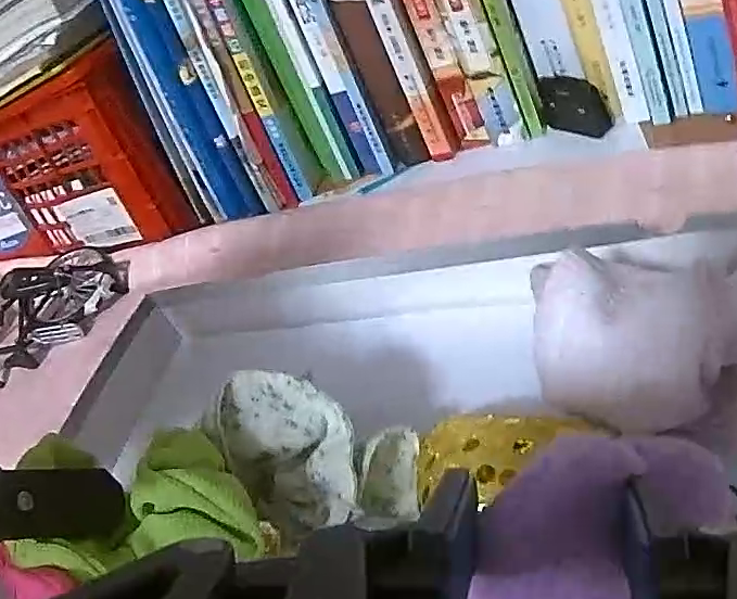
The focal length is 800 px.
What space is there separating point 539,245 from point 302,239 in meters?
0.18

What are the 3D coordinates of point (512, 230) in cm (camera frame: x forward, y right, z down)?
(38.7, 6.9, -3.3)

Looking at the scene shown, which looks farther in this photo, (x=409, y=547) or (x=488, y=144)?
(x=488, y=144)

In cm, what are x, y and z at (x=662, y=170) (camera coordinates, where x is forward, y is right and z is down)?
(37.7, 14.3, -6.4)

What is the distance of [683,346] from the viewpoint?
0.22 meters

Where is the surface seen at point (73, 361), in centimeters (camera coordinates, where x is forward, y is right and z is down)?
(47.0, -18.1, 3.7)

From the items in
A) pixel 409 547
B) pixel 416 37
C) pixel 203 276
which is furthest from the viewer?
pixel 203 276

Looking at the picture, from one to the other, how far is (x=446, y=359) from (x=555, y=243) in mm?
65

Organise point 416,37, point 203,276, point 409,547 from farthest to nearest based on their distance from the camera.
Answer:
point 203,276, point 416,37, point 409,547

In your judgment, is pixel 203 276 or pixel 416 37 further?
pixel 203 276

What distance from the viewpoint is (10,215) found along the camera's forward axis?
22.71 inches

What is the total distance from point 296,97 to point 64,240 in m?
0.22

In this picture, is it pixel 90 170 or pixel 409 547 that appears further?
pixel 90 170

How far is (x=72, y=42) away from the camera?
441mm

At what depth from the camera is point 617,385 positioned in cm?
22.9

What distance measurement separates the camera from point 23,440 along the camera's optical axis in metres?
0.43

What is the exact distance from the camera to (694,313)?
0.727 feet

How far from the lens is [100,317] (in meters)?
0.50

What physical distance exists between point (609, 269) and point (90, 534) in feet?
0.56

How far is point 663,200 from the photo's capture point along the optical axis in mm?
357

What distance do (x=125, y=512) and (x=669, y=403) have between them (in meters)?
0.16

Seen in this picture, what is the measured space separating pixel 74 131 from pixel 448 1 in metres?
0.25

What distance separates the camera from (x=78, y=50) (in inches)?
17.60
